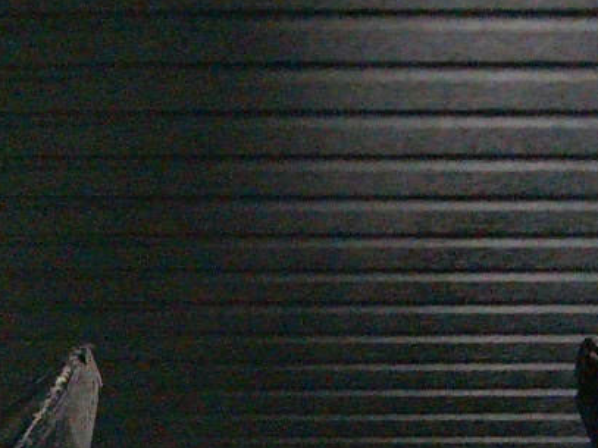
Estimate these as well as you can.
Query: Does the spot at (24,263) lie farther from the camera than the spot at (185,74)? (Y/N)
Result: Y
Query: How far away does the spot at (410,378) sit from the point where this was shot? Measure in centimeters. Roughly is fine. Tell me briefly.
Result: Along the camera's viewing axis, the spot at (410,378) is 35 cm out.
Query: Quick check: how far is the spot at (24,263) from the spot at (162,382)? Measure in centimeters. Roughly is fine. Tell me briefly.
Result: The Euclidean distance from the spot at (24,263) to the spot at (162,382) measures 11 cm.
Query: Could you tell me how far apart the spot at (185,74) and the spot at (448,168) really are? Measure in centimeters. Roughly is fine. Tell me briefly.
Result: As the crow flies, the spot at (185,74) to the spot at (448,168) is 13 cm.
